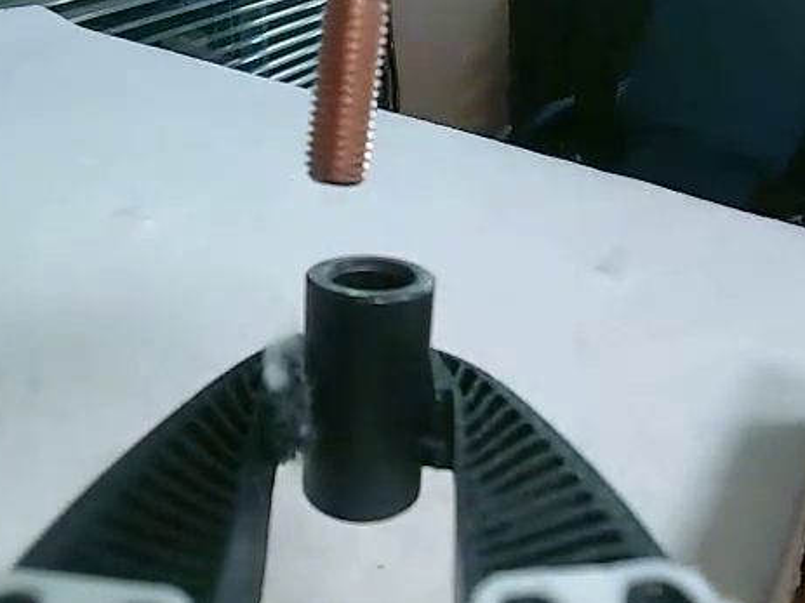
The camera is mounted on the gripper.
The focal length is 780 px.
Is the sleeve more than 0.38 inches in width?
A: Yes B: No
A
Tell me how long the sleeve is, end to end.
A: 1.7 inches B: 0.8 inches C: 3.6 inches D: 0.4 inches
A
What distance is the sleeve from the camera at?
A: 2.7 inches B: 4.5 inches
B
